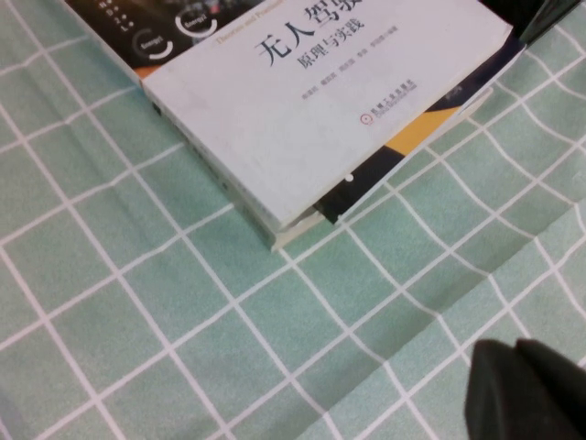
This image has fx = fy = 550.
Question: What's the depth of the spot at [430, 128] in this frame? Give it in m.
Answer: 0.308 metres

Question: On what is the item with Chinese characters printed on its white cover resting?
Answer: It is resting on a green cloth with a white grid pattern.

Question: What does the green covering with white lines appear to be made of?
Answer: Fabric

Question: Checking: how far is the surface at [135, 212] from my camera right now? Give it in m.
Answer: 0.305 metres

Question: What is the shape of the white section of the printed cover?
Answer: Rectangular

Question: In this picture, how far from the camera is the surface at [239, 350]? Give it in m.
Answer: 0.281 metres

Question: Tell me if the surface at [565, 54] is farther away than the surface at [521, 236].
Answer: yes

